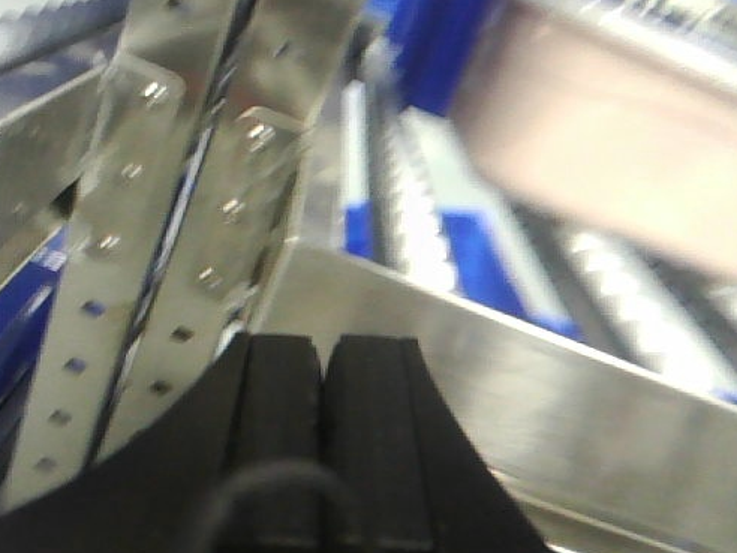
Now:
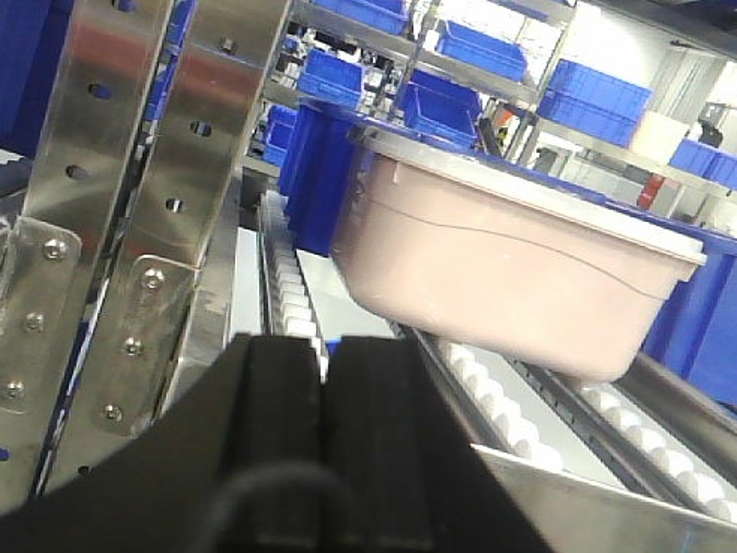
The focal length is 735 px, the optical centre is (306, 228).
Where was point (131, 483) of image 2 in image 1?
on the gripper
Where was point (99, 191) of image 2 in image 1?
[205, 28]
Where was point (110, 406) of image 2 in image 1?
[207, 271]
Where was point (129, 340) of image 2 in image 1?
[230, 204]
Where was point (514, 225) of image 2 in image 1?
[672, 98]
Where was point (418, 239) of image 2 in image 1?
[554, 107]
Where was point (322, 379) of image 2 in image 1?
on the gripper
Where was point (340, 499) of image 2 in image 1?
on the gripper
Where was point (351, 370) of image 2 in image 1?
on the gripper
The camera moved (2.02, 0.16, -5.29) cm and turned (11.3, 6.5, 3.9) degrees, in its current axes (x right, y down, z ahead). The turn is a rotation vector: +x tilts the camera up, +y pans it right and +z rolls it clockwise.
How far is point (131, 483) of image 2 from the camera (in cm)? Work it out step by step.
Same point in image 1: it moves with the camera, so can't triangulate
Estimated depth ≈ 7.4 cm
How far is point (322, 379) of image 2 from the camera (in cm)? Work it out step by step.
Same point in image 1: it moves with the camera, so can't triangulate
Estimated depth ≈ 10.3 cm
